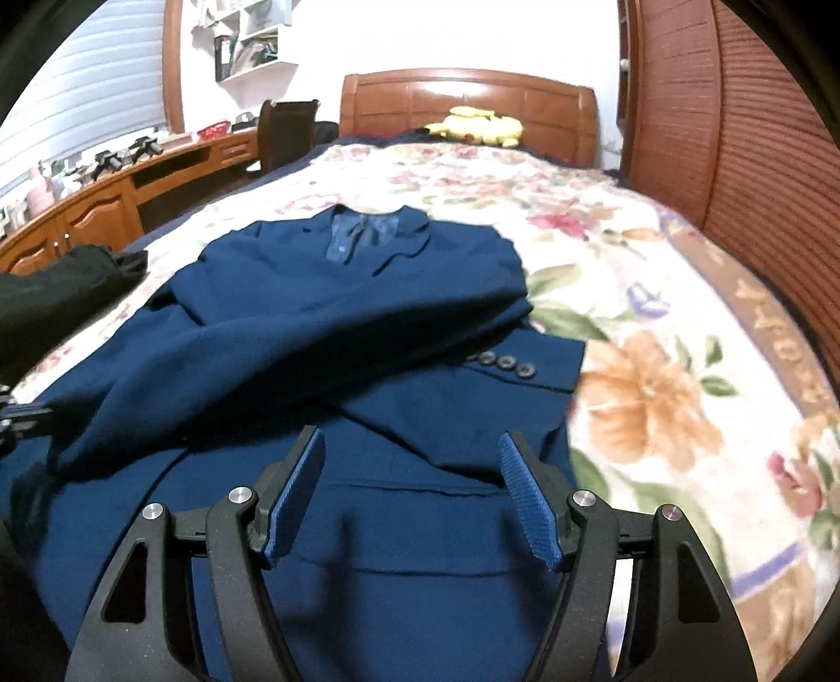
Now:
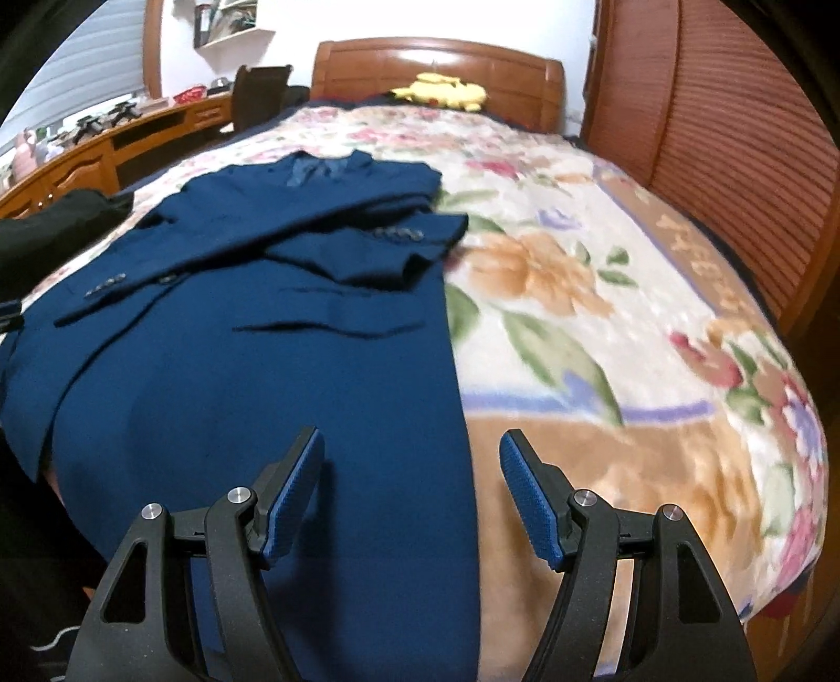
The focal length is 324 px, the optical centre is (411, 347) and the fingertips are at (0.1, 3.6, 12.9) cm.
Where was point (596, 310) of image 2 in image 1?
[710, 446]
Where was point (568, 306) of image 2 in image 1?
[688, 452]
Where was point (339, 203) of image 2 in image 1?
[404, 299]
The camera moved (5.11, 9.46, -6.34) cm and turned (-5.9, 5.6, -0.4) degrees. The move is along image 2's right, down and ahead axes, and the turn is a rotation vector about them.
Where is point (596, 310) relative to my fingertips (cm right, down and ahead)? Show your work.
Match in image 1: (710, 446)
Lens distortion: too large to triangulate
Depth ≈ 25.2 cm
Right of the camera ≈ 16.5 cm
Down from the camera ≈ -3.3 cm
Offset = (right, down, depth) - fingertips = (16.5, -3.3, 25.2) - (0.1, 3.6, 12.9) = (16.4, -6.9, 12.3) cm
Is that point where the fingertips would close? no
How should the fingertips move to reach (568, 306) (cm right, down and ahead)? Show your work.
Match in image 1: (688, 452)
Lens distortion: too large to triangulate
Depth ≈ 25.0 cm
Right of the camera ≈ 13.4 cm
Down from the camera ≈ -3.5 cm
Offset = (right, down, depth) - fingertips = (13.4, -3.5, 25.0) - (0.1, 3.6, 12.9) = (13.3, -7.1, 12.1) cm
Is that point where the fingertips would close? no
